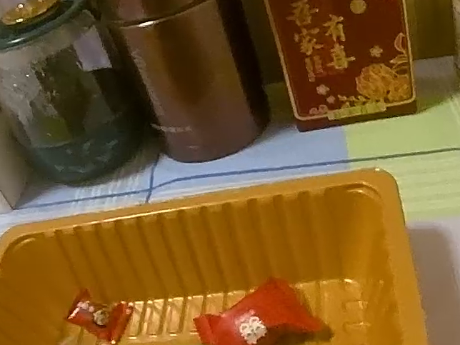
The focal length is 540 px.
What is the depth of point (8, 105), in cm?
41.6
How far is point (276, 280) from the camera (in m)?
0.321
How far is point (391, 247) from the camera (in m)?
0.262
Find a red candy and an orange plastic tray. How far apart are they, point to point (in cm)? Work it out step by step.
Red candy: at (101, 320), depth ≈ 34.1 cm
Orange plastic tray: at (335, 236), depth ≈ 31.9 cm
Difference across the image ≈ 15.9 cm
Depth difference = 34.1 - 31.9 = 2.2 cm
Straight-line distance = √(difference across the image² + depth difference²) = √(15.9² + 2.2²) = 16.1 cm
